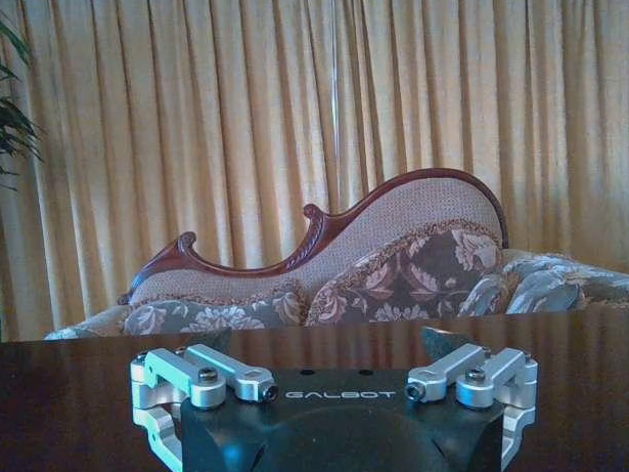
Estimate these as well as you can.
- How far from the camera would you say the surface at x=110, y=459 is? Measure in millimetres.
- 289 millimetres.
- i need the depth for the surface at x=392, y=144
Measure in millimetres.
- 2239 millimetres.
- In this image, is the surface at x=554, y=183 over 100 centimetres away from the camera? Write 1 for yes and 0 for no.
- 1
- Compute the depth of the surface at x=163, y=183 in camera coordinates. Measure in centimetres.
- 228.5 centimetres.
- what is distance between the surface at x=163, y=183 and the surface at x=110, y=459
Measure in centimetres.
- 217.2 centimetres.
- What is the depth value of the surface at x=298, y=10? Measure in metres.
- 2.178 metres.
